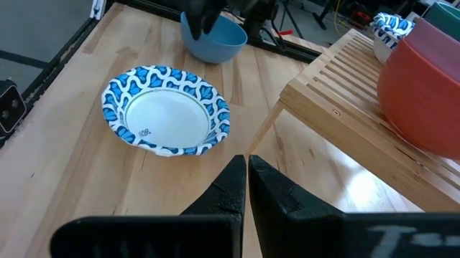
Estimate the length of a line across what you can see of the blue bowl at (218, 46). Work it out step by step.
Real span: about 14.0 cm
Opposite edges: (181, 36), (246, 42)
Span in the image = sqrt((246 - 181)^2 + (42 - 36)^2) = 65 px
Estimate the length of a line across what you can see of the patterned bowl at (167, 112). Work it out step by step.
Real span: about 16.5 cm
Opposite edges: (103, 111), (228, 111)
Span in the image = 228 - 103 = 125 px
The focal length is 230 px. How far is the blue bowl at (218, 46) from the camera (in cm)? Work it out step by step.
Depth = focal length * real span / span in the image = 230 * 14.0 / 65 = 49.5 cm
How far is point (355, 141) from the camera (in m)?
0.219
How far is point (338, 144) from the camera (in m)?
0.229
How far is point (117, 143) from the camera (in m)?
0.312
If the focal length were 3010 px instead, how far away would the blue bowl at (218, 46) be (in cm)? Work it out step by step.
Depth = focal length * real span / span in the image = 3010 * 14.0 / 65 = 648.3 cm
